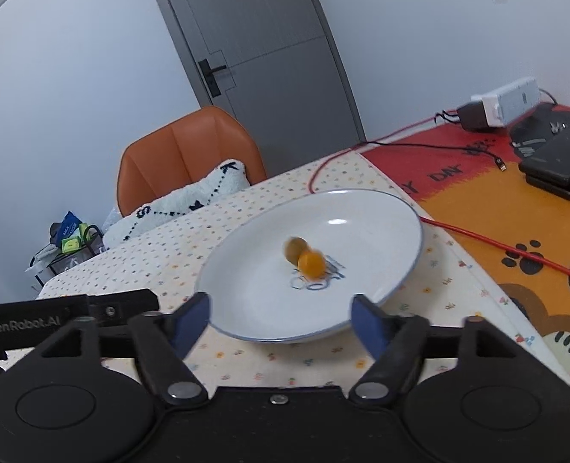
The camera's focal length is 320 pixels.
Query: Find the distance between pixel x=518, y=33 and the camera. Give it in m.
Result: 0.477 metres
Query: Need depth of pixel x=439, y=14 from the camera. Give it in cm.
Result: 71.8 centimetres
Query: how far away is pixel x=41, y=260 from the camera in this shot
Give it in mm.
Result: 1759 millimetres
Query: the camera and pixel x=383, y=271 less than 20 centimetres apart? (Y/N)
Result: N
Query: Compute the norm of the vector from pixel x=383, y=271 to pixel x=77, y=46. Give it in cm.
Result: 215.4 centimetres
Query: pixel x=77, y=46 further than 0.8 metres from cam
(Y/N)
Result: Y
